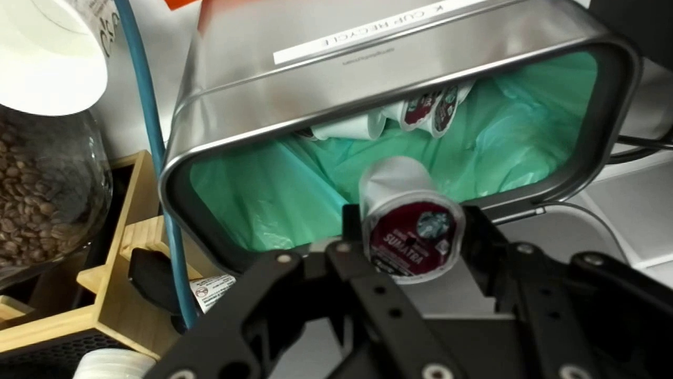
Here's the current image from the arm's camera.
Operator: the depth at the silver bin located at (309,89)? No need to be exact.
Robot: 19cm
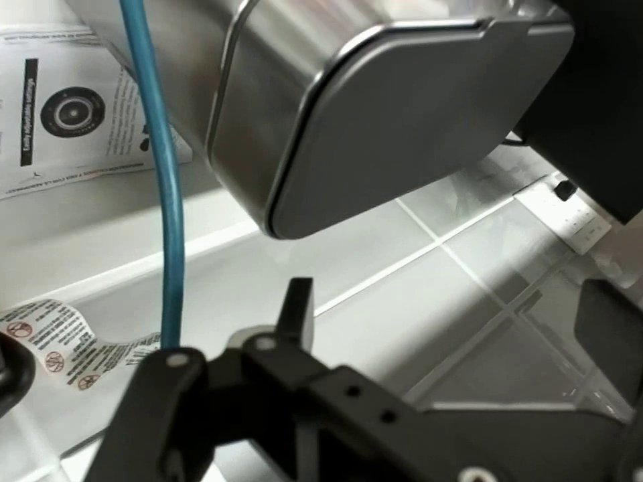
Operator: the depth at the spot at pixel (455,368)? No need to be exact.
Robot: 45cm
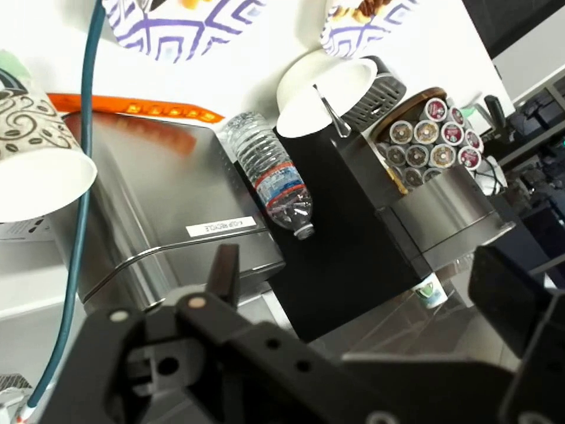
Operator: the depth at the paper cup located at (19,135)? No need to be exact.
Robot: 27cm
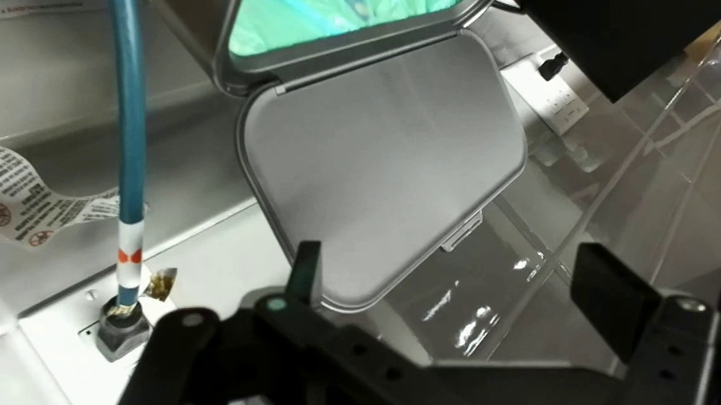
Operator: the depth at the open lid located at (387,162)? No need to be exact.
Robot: 25cm
